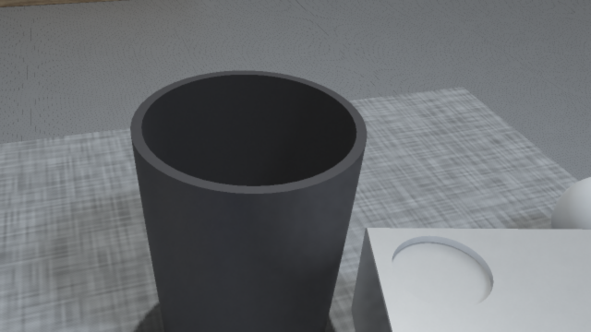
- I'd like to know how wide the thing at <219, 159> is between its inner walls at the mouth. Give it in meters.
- 0.082 m
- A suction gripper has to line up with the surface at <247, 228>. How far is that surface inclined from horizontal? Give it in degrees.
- 88 deg
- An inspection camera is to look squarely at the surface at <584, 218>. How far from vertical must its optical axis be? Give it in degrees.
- 62 deg
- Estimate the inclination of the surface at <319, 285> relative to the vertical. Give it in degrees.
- 3 deg
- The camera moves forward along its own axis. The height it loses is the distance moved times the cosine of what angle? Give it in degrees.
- 55 deg
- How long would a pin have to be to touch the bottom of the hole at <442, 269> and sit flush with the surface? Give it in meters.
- 0.004 m
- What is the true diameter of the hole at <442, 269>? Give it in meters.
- 0.042 m
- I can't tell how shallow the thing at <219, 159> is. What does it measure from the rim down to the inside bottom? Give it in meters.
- 0.108 m
